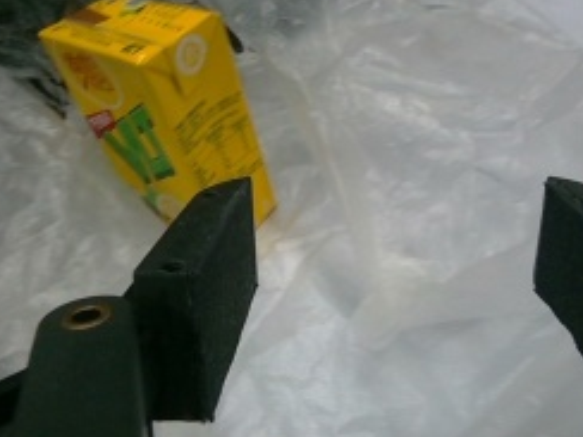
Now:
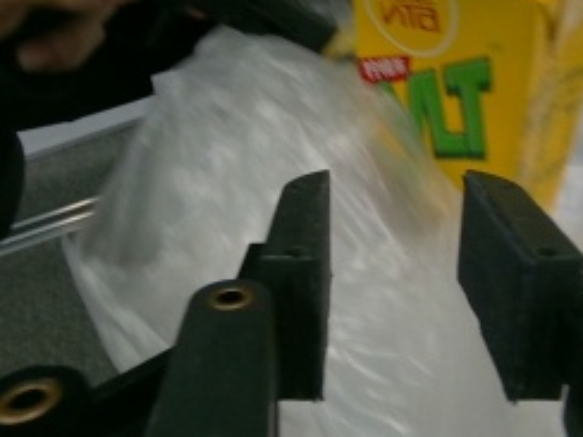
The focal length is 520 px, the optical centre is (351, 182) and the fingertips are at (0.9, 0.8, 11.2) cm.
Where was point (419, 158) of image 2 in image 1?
[150, 182]
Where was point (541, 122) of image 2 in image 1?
[209, 140]
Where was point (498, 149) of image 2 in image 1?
[178, 165]
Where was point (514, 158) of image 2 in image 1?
[189, 170]
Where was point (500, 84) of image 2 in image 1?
[156, 120]
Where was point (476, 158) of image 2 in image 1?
[171, 174]
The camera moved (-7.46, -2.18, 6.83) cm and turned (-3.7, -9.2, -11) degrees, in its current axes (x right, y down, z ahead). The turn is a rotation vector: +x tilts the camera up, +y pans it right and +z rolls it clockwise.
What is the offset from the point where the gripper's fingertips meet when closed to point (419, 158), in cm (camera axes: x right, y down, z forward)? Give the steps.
In image 1: (150, 182)
Lens distortion: small
With the camera's turn undone = (150, 182) rotated by (3.7, 9.2, 11) degrees = (247, 120)
Parallax in x = 247 − 419 = -172 px
Pixels from centre = 247 − 351 = -104 px
Depth = (focal length × move right − pixels from centre × move ahead) / parallax = (520 × (-7.46) − (-104) × 6.83) / (-172) = (-3879.2 − (-710.32)) / (-172) = -3168.88 / (-172) = 18.4 cm
Right of the camera = (x − centre x) × depth / focal length = (419 − 351) × 18.4 / 520 = 2.4 cm
Down from the camera = (y − centre y) × depth / focal length = (158 − 182) × 18.4 / 520 = -0.8 cm
From the fingertips = (right, down, depth) − fingertips = (2.4, -0.8, 18.4) − (0.9, 0.8, 11.2) = (1.5, -1.6, 7.2) cm
Between the fingers? no
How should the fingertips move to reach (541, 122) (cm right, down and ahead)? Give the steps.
In image 1: (209, 140)
Lens distortion: small
With the camera's turn undone = (209, 140) rotated by (3.7, 9.2, 11) degrees = (308, 90)
Parallax in x = 308 − 541 = -233 px
Pixels from centre = 308 − 351 = -43 px
Depth = (focal length × move right − pixels from centre × move ahead) / parallax = (520 × (-7.46) − (-43) × 6.83) / (-233) = (-3879.2 − (-293.69)) / (-233) = -3585.51 / (-233) = 15.4 cm
Right of the camera = (x − centre x) × depth / focal length = (541 − 351) × 15.4 / 520 = 5.6 cm
Down from the camera = (y − centre y) × depth / focal length = (122 − 182) × 15.4 / 520 = -1.8 cm
From the fingertips = (right, down, depth) − fingertips = (5.6, -1.8, 15.4) − (0.9, 0.8, 11.2) = (4.7, -2.6, 4.2) cm
Between the fingers? no
